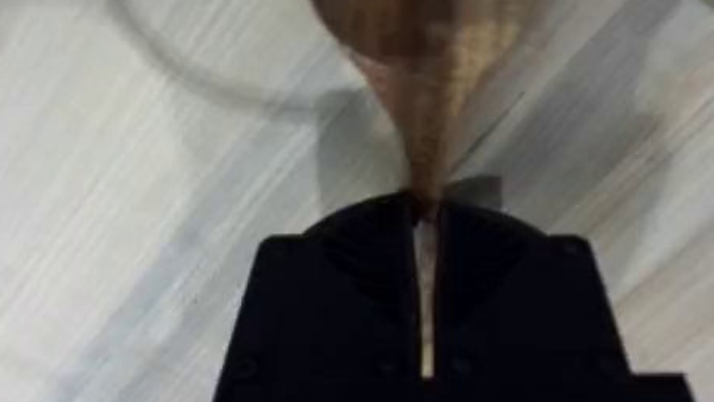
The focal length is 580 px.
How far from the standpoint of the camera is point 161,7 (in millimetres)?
185

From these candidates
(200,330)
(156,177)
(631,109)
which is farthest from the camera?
(200,330)

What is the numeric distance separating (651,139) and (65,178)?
0.208 metres

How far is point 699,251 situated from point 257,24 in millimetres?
185

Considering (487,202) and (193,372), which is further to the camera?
(193,372)

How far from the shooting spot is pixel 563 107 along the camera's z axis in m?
0.192

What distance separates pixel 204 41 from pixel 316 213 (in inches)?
2.79

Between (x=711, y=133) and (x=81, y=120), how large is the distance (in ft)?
0.720

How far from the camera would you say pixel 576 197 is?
0.208m

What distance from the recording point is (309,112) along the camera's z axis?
198mm

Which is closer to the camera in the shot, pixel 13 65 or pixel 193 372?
pixel 13 65

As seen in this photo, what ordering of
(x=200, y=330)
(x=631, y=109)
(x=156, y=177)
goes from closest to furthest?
(x=631, y=109), (x=156, y=177), (x=200, y=330)

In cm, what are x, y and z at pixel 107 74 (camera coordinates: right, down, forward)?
(-8.1, -4.2, 19.6)

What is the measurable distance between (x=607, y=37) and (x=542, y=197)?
0.062 meters

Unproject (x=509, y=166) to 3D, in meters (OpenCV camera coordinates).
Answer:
(0.055, -0.012, 0.203)

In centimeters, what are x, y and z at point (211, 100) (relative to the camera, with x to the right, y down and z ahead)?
(-4.8, -3.4, 19.8)

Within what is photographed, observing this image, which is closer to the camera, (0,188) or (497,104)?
(497,104)

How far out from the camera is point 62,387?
259mm

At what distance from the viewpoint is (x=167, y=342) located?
0.809ft

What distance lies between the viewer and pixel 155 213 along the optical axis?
219 millimetres

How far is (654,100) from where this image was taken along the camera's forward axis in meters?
0.189

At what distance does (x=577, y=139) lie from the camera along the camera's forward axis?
0.197m

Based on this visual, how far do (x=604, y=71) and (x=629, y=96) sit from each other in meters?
0.014
